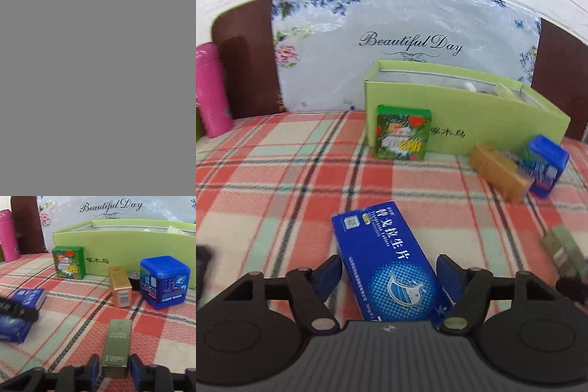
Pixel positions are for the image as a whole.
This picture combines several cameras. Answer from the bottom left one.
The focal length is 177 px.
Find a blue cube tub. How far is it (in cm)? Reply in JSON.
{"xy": [164, 281], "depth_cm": 20.9}
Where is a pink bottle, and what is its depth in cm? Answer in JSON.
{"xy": [5, 235], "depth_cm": 48.7}
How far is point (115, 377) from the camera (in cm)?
15.3
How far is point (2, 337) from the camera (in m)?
0.20
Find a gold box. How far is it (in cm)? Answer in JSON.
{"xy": [121, 290], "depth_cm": 22.9}
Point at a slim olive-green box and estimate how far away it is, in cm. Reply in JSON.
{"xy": [116, 349], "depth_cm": 15.7}
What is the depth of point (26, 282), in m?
0.35
